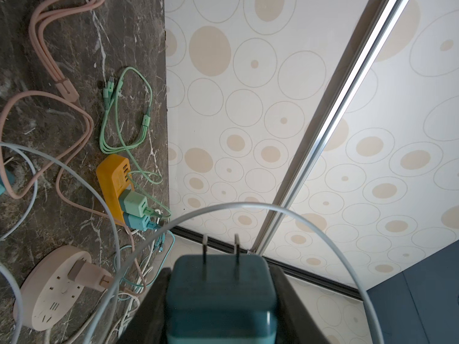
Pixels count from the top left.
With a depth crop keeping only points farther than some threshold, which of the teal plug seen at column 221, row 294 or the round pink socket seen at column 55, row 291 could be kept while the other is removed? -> the round pink socket
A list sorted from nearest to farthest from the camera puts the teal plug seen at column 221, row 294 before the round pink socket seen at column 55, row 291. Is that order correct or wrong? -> correct
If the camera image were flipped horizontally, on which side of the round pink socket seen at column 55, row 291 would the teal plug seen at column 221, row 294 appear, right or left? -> left
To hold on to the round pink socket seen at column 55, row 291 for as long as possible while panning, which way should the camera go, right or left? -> left
